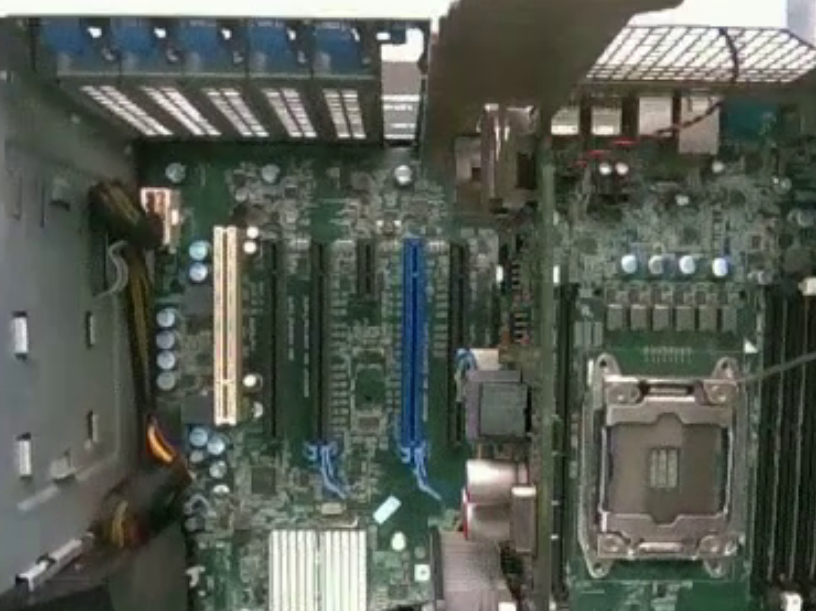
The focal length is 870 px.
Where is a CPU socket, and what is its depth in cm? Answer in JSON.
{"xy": [660, 435], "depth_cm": 39.6}
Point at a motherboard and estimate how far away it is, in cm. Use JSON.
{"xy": [351, 378], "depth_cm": 39.2}
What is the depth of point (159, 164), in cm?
38.2
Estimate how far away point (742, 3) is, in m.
0.237
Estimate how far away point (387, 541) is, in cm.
39.8
